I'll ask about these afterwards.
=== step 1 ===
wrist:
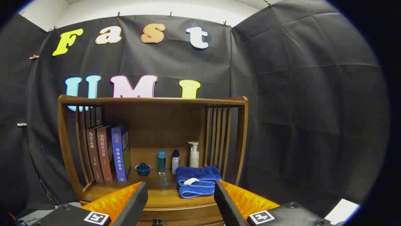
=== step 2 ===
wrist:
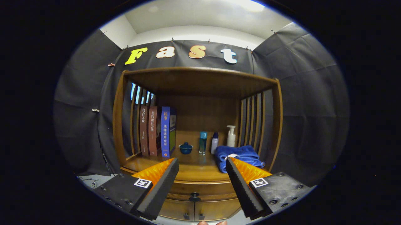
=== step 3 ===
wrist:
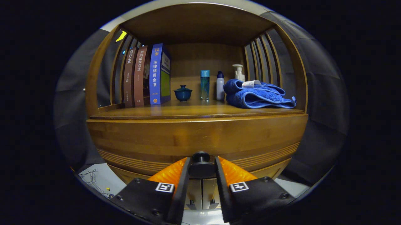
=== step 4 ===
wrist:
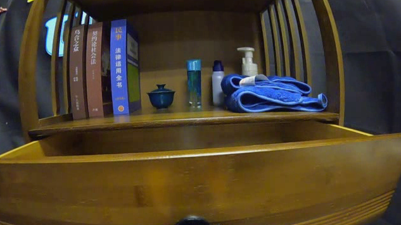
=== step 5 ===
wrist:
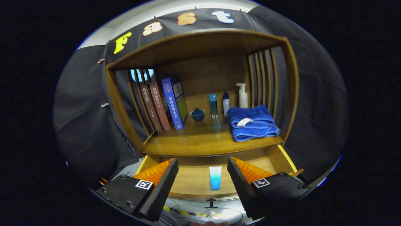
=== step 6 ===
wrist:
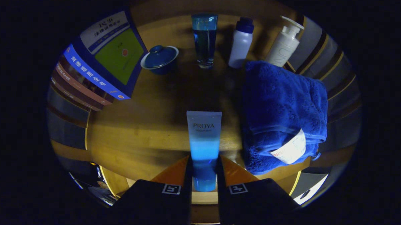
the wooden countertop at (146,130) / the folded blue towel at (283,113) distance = 8.2 inches
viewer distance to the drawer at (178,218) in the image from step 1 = 14.4 inches
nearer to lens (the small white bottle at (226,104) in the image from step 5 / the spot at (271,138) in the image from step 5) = The spot at (271,138) in the image from step 5
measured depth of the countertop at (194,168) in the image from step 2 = 13.8 inches
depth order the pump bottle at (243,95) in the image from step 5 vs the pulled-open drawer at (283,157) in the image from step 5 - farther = The pump bottle
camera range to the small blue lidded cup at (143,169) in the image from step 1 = 22.2 inches
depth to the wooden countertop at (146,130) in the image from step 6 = 6.9 inches
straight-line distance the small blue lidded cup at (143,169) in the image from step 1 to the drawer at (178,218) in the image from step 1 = 11.8 inches
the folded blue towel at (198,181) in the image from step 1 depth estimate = 18.0 inches
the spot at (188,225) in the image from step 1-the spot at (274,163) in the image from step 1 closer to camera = The spot at (188,225) in the image from step 1
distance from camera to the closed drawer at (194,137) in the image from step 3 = 6.1 inches
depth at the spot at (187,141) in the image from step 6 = 6.5 inches
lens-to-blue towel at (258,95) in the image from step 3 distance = 7.7 inches
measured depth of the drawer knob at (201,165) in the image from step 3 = 4.6 inches
